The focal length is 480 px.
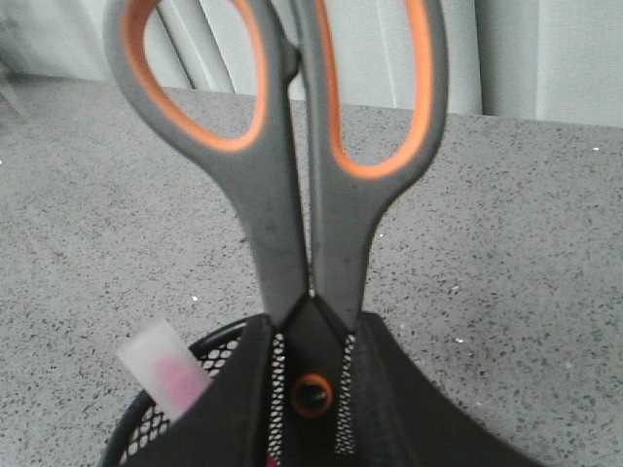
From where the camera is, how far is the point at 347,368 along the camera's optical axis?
11.2 cm

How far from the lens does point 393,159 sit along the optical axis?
0.332 ft

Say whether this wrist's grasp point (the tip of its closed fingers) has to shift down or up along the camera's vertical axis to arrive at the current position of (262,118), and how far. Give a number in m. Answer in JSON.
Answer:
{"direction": "up", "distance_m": 0.052}

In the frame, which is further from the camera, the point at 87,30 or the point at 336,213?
the point at 87,30

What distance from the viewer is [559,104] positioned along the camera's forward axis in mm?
342

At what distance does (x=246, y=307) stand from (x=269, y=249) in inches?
7.47

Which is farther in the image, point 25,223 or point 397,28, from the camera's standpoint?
point 25,223

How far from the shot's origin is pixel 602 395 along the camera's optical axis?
0.648 ft

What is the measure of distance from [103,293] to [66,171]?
0.692 feet

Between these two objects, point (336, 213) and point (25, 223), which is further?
point (25, 223)

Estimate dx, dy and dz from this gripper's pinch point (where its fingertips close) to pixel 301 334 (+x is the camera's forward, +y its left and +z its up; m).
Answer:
(-0.009, 0.004, 0.007)

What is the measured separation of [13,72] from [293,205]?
0.910 meters

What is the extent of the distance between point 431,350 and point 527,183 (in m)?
0.138

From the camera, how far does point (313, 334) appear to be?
108 millimetres

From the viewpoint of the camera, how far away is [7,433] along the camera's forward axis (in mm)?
254

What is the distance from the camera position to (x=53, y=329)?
30.7 cm

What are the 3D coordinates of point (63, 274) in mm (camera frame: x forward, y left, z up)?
(348, 182, -37)

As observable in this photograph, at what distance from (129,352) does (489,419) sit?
0.152 metres

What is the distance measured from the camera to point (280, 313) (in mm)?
106

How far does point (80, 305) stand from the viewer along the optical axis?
0.319 meters

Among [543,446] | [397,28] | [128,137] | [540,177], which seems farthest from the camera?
[128,137]

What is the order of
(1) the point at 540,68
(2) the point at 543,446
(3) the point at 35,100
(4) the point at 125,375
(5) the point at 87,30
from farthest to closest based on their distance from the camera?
(3) the point at 35,100 > (5) the point at 87,30 > (1) the point at 540,68 > (4) the point at 125,375 > (2) the point at 543,446

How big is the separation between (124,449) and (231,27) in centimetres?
42.1

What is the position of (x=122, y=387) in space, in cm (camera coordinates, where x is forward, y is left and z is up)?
(25.9, 10.4, -8.9)

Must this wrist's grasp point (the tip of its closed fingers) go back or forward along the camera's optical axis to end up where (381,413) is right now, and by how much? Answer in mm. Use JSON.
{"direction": "back", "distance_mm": 33}

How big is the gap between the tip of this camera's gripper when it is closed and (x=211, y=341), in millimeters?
37

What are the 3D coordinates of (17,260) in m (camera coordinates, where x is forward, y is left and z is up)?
(0.378, 0.234, -0.029)
